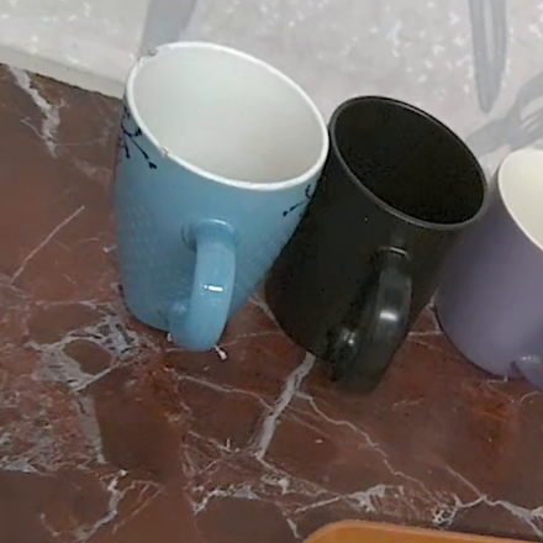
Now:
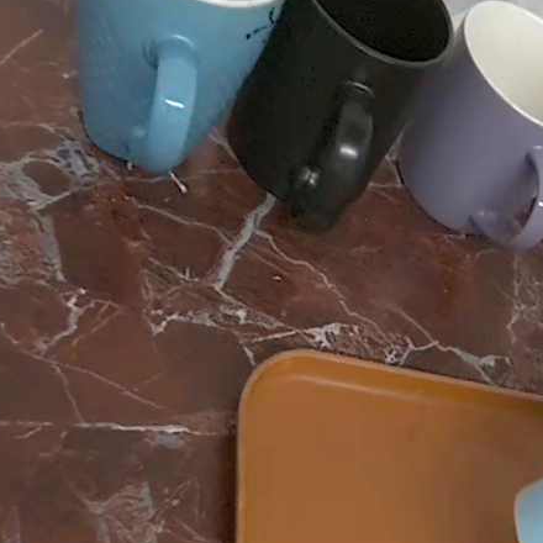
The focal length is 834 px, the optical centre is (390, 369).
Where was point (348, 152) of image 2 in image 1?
[388, 316]
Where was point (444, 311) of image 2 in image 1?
[490, 461]
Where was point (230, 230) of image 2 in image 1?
[270, 394]
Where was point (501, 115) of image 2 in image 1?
[540, 265]
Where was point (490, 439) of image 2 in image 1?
out of view
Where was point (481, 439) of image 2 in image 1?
out of view
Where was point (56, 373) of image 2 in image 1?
out of view
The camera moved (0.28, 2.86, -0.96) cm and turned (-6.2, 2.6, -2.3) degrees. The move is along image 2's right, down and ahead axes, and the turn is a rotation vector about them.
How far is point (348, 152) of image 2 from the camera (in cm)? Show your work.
Same point in image 1: (388, 316)
Lens distortion: small, but non-square pixels can throw off triangulation
Estimated depth ≈ 35.6 cm
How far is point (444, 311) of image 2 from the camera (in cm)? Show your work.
Same point in image 1: (490, 461)
Lens distortion: small, but non-square pixels can throw off triangulation
Estimated depth ≈ 44.2 cm
